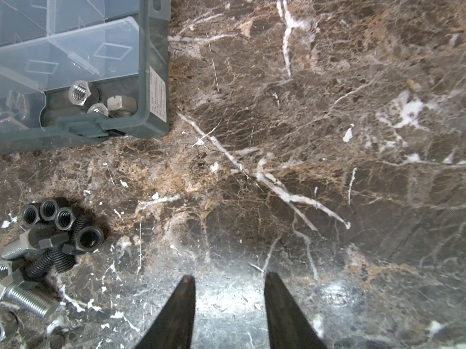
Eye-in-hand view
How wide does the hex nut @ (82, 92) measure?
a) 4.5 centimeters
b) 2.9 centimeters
b

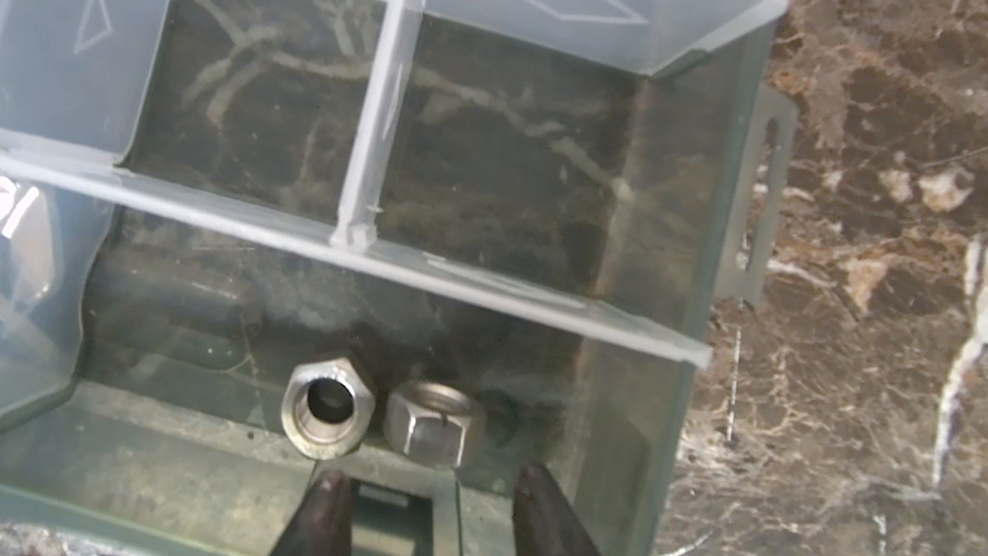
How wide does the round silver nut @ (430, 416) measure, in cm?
2.5 centimeters

